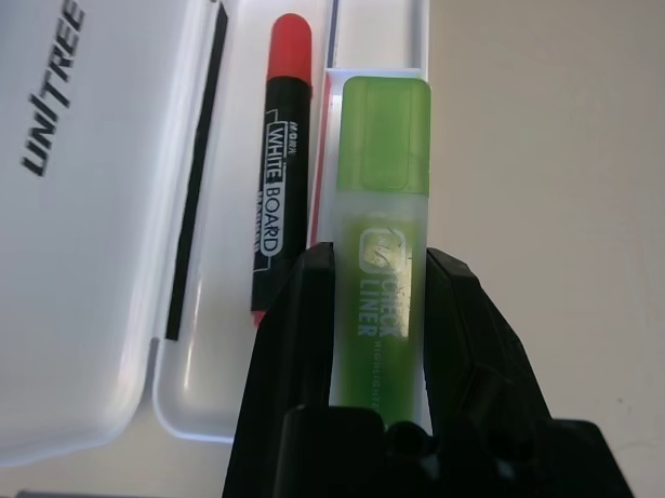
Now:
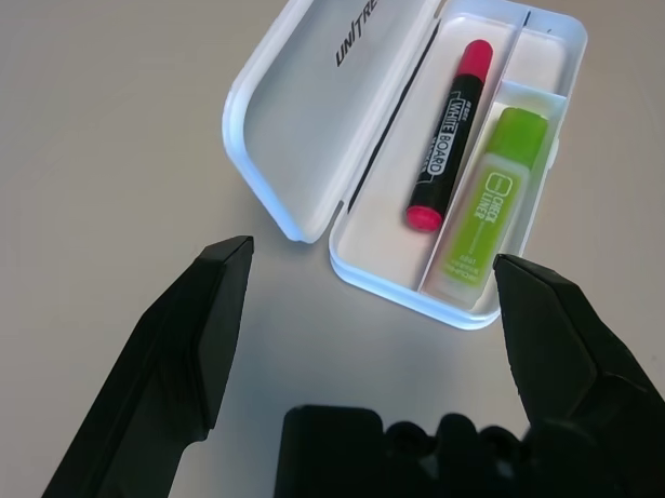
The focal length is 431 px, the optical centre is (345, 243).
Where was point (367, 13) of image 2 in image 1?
[62, 64]
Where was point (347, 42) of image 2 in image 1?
[40, 130]
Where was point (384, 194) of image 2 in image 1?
[221, 295]
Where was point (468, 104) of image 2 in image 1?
[293, 125]
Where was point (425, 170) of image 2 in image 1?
[258, 248]
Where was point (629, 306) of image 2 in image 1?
[579, 356]
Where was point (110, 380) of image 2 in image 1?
on the gripper
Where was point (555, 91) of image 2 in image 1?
[408, 61]
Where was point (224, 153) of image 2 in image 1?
out of view
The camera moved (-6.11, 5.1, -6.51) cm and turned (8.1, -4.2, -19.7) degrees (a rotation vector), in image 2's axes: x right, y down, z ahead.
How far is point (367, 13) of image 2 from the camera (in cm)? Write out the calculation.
Same point in image 1: (62, 64)
Lens distortion: small
Corrected for the turn = (62, 64) rotated by (-8.1, 4.2, 19.7) degrees = (178, 66)
Disparity in x = 178 − 367 = -189 px
Pixels from centre = 178 − 345 = -167 px
Depth = (focal length × move right − pixels from centre × move ahead) ÷ disparity = (431 × (-6.11) − (-167) × (-6.51)) ÷ (-189) = (-2633.41 − 1087.17) ÷ (-189) = -3720.58 ÷ (-189) = 19.7 cm
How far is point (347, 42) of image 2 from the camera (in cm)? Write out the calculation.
Same point in image 1: (40, 130)
Lens distortion: small
Corrected for the turn = (40, 130) rotated by (-8.1, 4.2, 19.7) degrees = (136, 113)
Disparity in x = 136 − 347 = -211 px
Pixels from centre = 136 − 345 = -209 px
Depth = (focal length × move right − pixels from centre × move ahead) ÷ disparity = (431 × (-6.11) − (-209) × (-6.51)) ÷ (-211) = (-2633.41 − 1360.59) ÷ (-211) = -3994 ÷ (-211) = 18.9 cm
